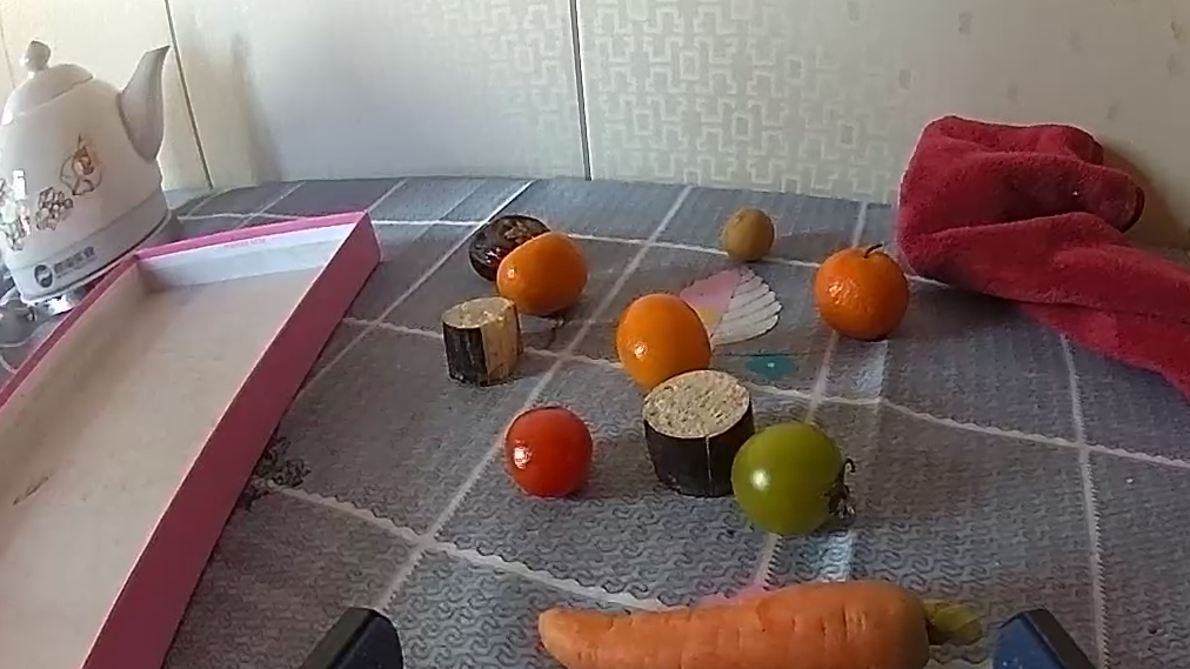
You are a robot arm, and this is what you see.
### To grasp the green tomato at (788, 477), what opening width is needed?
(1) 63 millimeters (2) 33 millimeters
(2) 33 millimeters

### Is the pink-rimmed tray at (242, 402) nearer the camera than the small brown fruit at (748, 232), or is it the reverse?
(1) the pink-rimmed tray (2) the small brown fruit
(1) the pink-rimmed tray

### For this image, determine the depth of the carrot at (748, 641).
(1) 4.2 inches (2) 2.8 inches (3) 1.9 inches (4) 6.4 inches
(4) 6.4 inches

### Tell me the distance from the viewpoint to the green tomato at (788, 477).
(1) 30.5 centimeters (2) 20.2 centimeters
(2) 20.2 centimeters

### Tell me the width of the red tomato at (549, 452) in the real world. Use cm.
2.9 centimeters

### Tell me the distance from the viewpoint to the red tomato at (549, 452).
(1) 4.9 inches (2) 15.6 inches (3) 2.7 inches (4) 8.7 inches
(4) 8.7 inches

